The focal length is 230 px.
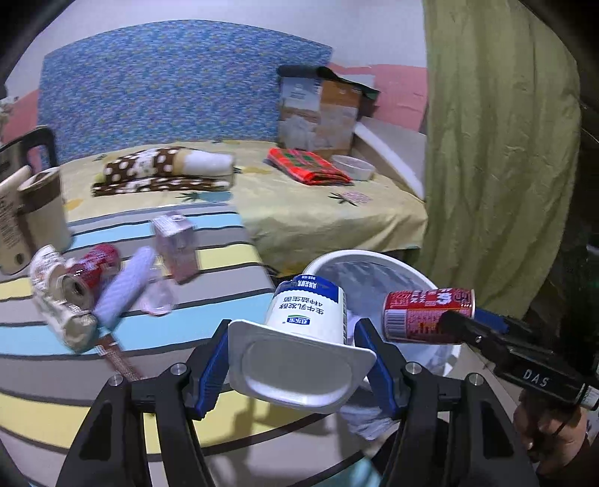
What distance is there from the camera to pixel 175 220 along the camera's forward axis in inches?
9.05

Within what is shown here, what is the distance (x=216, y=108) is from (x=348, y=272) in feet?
4.309

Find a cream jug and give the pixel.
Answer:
(40,209)

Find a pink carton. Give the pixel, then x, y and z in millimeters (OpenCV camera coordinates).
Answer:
(175, 247), at (-130, -17, 224)

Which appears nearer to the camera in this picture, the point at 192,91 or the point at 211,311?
the point at 211,311

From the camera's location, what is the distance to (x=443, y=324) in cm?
14.9

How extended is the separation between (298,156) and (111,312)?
3.314 ft

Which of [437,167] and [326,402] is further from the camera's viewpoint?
[437,167]

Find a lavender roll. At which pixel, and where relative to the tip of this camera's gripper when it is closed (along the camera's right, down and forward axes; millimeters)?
(124, 288), offset (-188, -6, 68)

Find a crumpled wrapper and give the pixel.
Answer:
(56, 299)

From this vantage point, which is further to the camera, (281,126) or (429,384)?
(281,126)

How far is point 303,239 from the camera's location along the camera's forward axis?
652 mm

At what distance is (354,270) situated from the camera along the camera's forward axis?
0.381 metres

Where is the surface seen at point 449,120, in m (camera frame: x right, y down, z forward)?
(0.682, -0.636, 0.715)

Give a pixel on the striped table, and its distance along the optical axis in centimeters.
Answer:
[210,311], 23.3 centimeters

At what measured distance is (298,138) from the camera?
119.6cm

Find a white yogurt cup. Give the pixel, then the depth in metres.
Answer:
(305, 321), 0.103 metres

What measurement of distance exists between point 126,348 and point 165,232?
12.8 cm

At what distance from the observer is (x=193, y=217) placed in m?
0.377

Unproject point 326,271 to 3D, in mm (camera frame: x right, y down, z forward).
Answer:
(44, 14, 347)

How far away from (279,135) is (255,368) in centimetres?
153.0

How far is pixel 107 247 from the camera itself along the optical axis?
20.7 cm

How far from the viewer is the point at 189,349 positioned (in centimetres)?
19.2
